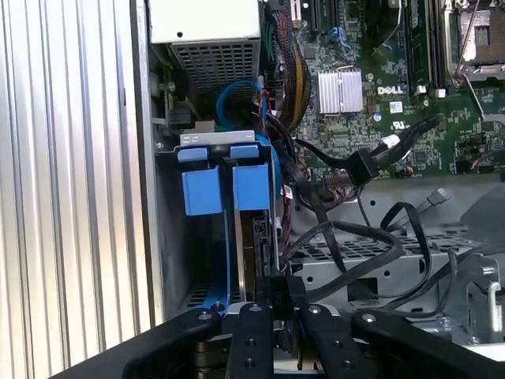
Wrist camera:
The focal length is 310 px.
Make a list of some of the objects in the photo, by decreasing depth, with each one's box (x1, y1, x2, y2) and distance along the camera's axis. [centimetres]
- green motherboard: [297, 1, 505, 182]; 32.3 cm
- black cable: [295, 138, 346, 169]; 31.8 cm
- silver heat sink: [318, 69, 364, 114]; 31.2 cm
- black cable: [298, 193, 346, 212]; 31.2 cm
- blue cable: [328, 28, 339, 42]; 30.5 cm
- blue cable: [216, 80, 267, 129]; 24.9 cm
- black cable: [267, 113, 296, 160]; 24.5 cm
- multicolored wire bundle: [271, 10, 311, 132]; 24.0 cm
- blue cable: [256, 133, 282, 197]; 23.0 cm
- black cable: [383, 243, 505, 310]; 22.6 cm
- black cable: [275, 144, 346, 272]; 21.4 cm
- black cable: [376, 250, 458, 319]; 19.8 cm

